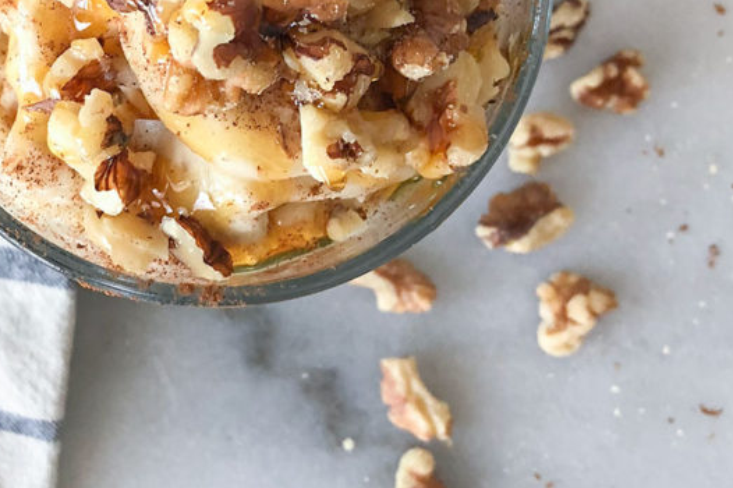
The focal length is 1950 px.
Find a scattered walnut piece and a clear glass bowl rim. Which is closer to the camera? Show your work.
Scattered walnut piece: at (524, 219), depth ≈ 38.4 cm
Clear glass bowl rim: at (268, 285), depth ≈ 32.0 cm
Comparison: 32.0 < 38.4
Answer: clear glass bowl rim
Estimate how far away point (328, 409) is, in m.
0.39
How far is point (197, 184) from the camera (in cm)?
29.3
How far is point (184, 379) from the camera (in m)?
0.39
